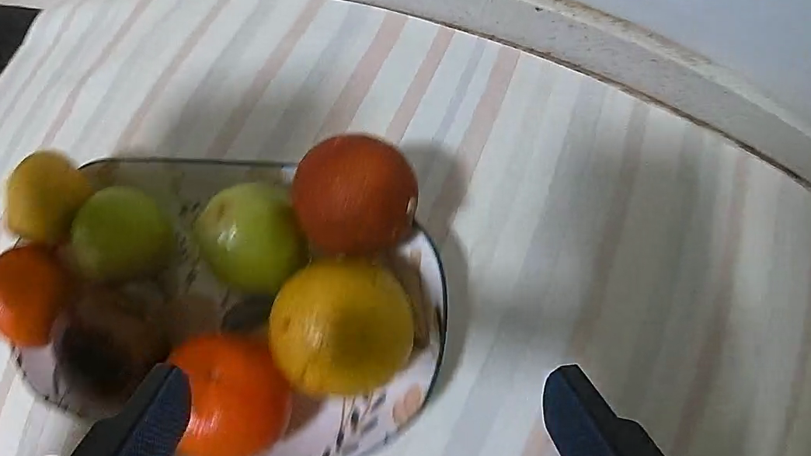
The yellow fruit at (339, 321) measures 59 mm across.
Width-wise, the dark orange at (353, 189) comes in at 53 mm.
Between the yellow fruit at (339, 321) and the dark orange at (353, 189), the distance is 53 mm.
